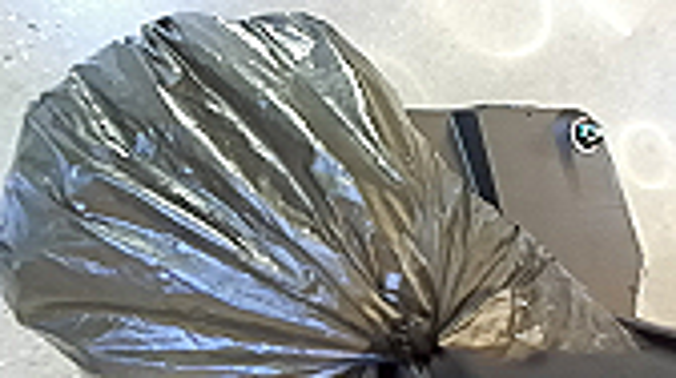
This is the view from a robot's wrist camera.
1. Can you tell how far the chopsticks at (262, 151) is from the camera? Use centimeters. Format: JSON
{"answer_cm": null}
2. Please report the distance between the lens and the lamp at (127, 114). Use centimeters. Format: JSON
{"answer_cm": null}
